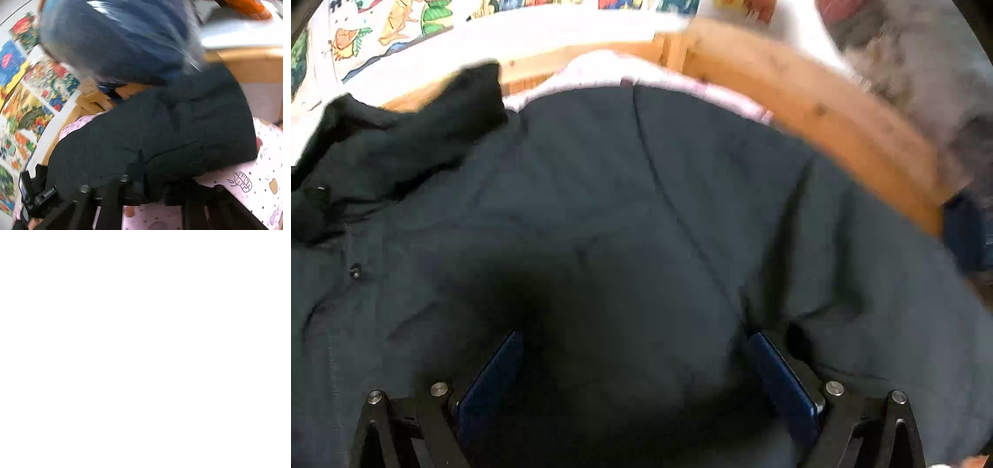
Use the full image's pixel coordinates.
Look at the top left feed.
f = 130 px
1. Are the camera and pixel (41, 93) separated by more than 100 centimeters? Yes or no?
No.
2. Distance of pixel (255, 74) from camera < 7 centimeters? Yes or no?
No.
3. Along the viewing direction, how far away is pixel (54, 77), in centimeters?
About 68.8 centimeters.
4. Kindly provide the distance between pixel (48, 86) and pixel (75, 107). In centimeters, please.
It's about 24.5 centimeters.
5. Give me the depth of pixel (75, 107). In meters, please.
It's roughly 0.777 meters from the lens.
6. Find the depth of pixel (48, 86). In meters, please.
I'd say 0.665 meters.
